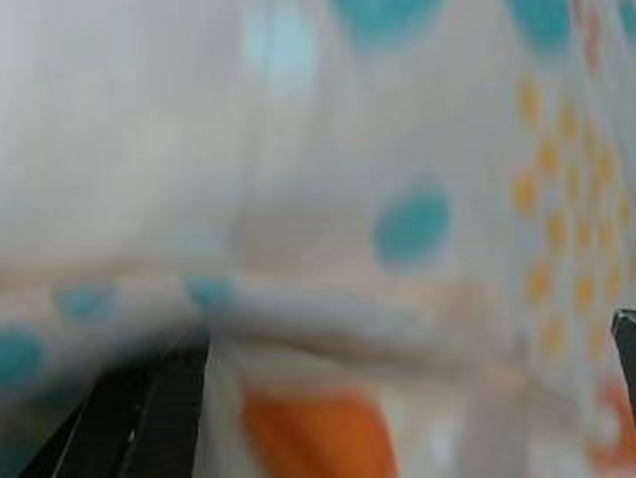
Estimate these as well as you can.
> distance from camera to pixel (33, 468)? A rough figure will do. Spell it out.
eight centimetres
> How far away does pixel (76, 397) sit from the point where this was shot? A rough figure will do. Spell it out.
eight centimetres
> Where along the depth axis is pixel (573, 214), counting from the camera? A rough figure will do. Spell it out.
fifteen centimetres
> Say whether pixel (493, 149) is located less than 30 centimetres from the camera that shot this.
yes
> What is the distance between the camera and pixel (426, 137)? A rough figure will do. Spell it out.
twelve centimetres
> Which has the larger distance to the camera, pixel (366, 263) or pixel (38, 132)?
pixel (366, 263)
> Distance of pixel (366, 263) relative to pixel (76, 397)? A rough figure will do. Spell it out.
five centimetres
